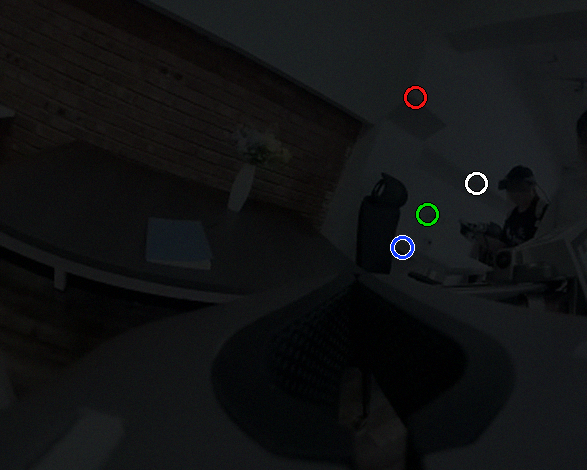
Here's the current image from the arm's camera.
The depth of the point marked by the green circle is 199.8 cm.
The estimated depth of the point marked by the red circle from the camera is 105.9 cm.
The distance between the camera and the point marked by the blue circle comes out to 167.0 cm.
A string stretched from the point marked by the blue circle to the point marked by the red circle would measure 103.2 cm.
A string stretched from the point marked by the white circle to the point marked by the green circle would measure 73.5 cm.
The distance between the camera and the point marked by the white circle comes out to 206.5 cm.
